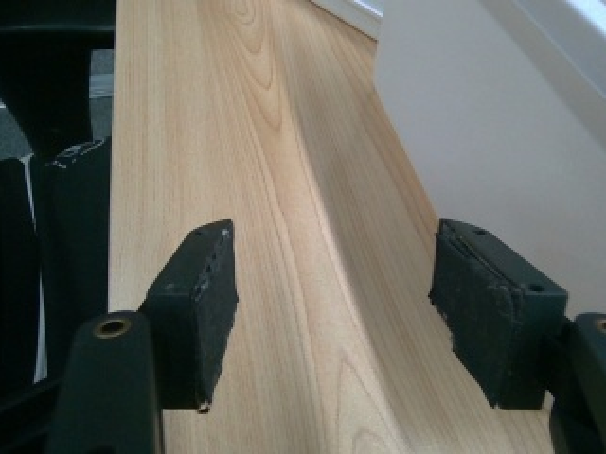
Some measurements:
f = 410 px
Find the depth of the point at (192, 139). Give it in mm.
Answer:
248 mm
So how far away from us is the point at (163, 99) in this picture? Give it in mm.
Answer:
265 mm
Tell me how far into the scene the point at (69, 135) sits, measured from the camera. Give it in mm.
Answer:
443 mm
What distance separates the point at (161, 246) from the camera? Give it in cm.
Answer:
20.9 cm
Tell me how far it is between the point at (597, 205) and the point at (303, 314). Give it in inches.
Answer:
4.8 in
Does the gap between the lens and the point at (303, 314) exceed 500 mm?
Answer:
no
